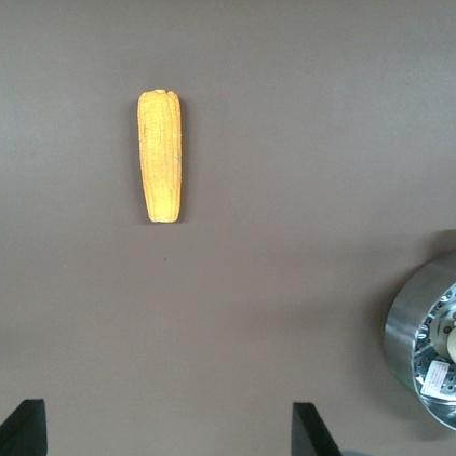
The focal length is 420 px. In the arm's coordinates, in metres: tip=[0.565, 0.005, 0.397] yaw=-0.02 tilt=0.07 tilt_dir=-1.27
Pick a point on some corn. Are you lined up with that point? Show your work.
Corn: pixel (158, 106)
Spot straight below the gripper: (182, 251)
Offset right in the image ≈ -0.024 m
Offset up in the image ≈ 0.175 m
Image right, in the arm's axes = (cos(yaw), sin(yaw)) = (cos(-0.02), sin(-0.02)) = (1.000, -0.020)
Image up, in the arm's axes = (-sin(yaw), cos(yaw)) = (0.020, 1.000)
Move = offset right × image right + offset up × image up = -0.024 × (1.000, -0.020) + 0.175 × (0.020, 1.000) = (-0.021, 0.175) m
Goal = tip + move = (0.565, 0.005) + (-0.021, 0.175) = (0.544, 0.180) m
Distance to move = √((-0.021)² + 0.175²) = 0.176 m
Lined up (within 0.02 m)? 0.176 ≥ 0.02, so no
